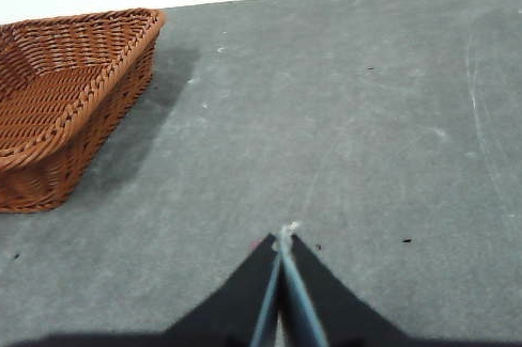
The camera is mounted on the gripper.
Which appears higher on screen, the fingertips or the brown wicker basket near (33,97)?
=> The brown wicker basket near (33,97)
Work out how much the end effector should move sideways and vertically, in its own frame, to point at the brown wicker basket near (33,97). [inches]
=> Left: 10.0 in, down: 2.1 in
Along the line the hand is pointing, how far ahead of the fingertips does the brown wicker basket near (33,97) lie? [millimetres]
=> 356 mm
